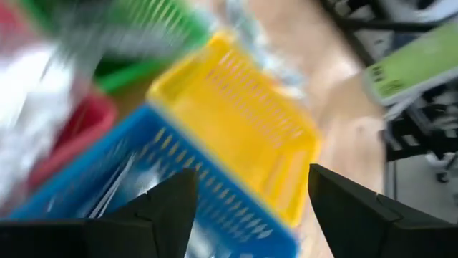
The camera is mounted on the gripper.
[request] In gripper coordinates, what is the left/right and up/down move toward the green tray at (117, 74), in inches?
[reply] 3.1in left, 1.6in up
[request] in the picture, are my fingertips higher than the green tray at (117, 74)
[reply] no
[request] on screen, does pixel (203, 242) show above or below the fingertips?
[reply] below
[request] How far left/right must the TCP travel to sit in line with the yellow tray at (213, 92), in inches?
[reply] 1.2in left
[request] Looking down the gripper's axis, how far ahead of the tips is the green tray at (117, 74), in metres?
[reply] 0.046m
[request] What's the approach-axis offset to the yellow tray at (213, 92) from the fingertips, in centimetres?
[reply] 15.5cm
